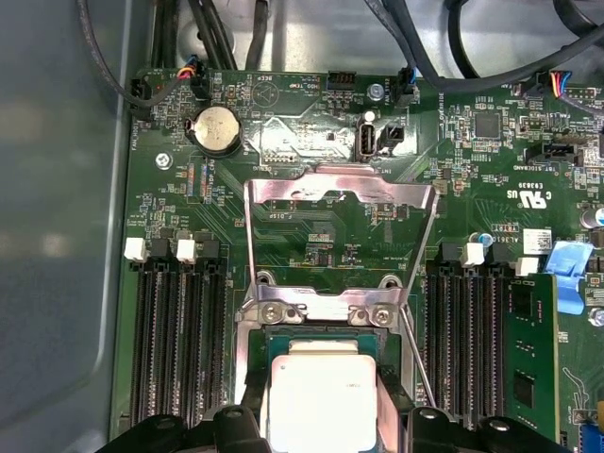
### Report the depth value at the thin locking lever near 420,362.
15.8 centimetres

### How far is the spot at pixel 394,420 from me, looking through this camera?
11.9 centimetres

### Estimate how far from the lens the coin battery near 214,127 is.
16.3 centimetres

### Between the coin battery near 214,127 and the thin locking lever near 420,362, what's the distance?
13.4 centimetres

